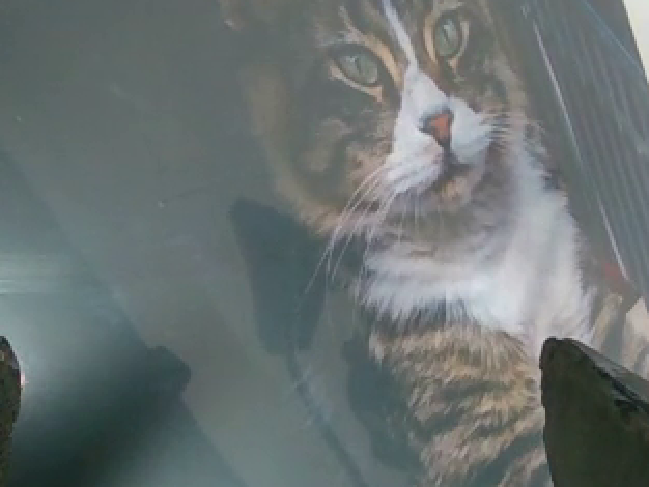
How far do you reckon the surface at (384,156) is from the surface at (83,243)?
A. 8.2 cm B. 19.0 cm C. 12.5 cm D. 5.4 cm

A

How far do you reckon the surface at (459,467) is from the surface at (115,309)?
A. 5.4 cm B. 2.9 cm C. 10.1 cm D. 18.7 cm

C

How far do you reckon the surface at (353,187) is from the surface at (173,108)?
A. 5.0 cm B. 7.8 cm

A

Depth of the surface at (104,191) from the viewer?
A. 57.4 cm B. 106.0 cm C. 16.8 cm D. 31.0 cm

C

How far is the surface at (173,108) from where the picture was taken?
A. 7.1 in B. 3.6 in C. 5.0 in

A

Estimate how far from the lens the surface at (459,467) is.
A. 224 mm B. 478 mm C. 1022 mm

A

